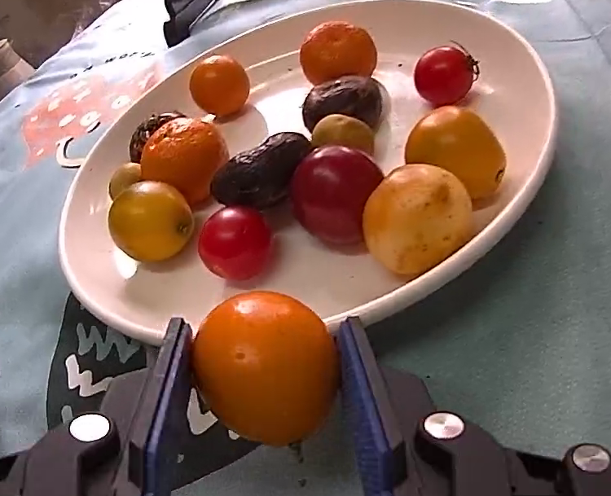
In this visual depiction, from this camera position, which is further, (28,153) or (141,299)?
(28,153)

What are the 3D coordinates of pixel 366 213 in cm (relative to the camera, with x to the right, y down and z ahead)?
(2.1, -1.2, 17.4)

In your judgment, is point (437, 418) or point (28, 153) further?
point (28, 153)

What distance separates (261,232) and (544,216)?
113 mm

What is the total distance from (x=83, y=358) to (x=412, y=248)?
0.161 m

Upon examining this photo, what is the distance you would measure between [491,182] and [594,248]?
47mm

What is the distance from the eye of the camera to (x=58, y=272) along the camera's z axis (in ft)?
0.843

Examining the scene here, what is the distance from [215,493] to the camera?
0.155 m

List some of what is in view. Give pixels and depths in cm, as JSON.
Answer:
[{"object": "orange fruit", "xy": [268, 375], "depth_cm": 10.8}]

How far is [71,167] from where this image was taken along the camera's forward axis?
1.133ft

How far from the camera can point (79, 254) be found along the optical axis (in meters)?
0.225

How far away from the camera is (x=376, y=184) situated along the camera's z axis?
0.187m

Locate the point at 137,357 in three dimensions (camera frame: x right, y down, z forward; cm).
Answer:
(-7.4, 4.9, 21.0)

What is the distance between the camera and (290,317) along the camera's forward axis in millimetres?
114

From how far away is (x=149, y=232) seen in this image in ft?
0.699

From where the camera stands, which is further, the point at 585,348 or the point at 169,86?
the point at 169,86

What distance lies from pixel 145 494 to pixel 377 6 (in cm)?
30.7

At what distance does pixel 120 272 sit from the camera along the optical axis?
0.752ft
